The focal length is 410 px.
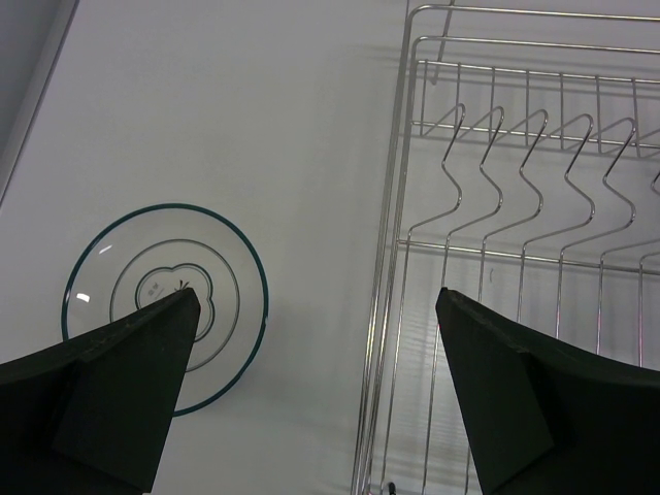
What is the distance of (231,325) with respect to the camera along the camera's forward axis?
34.8cm

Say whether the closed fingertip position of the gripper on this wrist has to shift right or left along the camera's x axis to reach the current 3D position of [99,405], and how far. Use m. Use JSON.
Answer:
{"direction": "left", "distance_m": 0.043}

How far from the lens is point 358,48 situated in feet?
1.334

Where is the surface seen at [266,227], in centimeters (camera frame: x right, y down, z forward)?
(-6.1, -1.9, 36.9)

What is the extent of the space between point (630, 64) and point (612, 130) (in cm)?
7.4

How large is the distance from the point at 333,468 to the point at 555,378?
293mm

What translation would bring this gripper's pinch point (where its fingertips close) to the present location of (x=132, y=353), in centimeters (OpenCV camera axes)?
(-4.3, 0.7, -5.0)

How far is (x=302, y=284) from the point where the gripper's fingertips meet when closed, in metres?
0.207

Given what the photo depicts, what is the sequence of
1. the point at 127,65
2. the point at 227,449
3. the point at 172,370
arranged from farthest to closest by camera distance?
the point at 127,65 > the point at 227,449 > the point at 172,370

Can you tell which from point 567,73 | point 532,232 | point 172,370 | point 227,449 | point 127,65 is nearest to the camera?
point 172,370

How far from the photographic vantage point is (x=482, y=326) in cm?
10.4

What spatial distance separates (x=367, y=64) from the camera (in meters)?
0.402

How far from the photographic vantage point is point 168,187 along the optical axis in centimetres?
38.4

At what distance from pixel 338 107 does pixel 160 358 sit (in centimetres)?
32.8

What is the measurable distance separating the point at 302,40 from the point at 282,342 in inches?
11.90

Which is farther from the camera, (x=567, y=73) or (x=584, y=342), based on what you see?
(x=567, y=73)

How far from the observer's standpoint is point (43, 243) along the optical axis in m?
0.380

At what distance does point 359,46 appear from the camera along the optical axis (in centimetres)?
40.7

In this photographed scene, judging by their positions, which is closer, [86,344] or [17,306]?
[86,344]

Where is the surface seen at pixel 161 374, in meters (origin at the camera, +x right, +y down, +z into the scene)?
(-0.049, 0.036, 0.115)

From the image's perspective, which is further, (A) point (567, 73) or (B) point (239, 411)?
(A) point (567, 73)

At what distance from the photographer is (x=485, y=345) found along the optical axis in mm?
102

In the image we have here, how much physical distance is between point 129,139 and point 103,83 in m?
0.076

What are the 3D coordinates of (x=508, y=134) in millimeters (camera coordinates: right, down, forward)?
(163, -105, 374)

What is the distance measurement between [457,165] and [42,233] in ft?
1.301

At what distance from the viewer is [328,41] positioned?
1.348ft

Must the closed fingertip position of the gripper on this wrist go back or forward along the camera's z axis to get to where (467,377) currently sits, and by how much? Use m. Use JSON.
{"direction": "back", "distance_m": 0.033}
